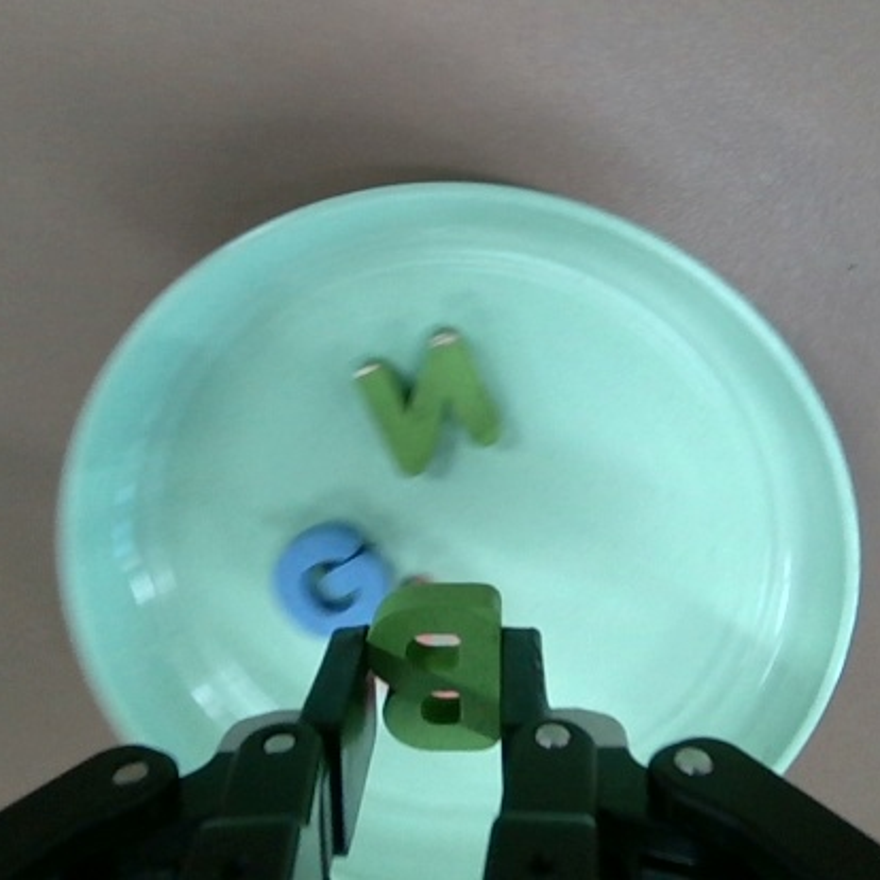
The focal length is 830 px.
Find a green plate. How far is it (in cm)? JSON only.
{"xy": [657, 513], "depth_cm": 21.8}
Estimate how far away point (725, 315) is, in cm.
18.6
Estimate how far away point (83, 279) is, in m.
0.216
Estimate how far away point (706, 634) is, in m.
0.223
